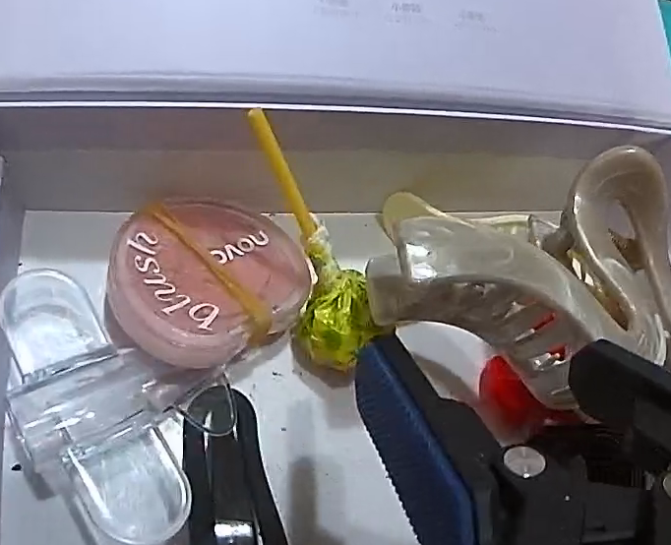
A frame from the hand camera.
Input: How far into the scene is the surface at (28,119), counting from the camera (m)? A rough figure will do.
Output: 0.13 metres.
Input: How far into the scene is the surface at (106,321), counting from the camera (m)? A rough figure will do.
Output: 0.16 metres.
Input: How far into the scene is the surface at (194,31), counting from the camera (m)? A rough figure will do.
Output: 0.13 metres.
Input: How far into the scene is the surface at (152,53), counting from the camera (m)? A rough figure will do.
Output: 0.13 metres.
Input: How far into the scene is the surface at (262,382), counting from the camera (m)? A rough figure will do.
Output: 0.17 metres.
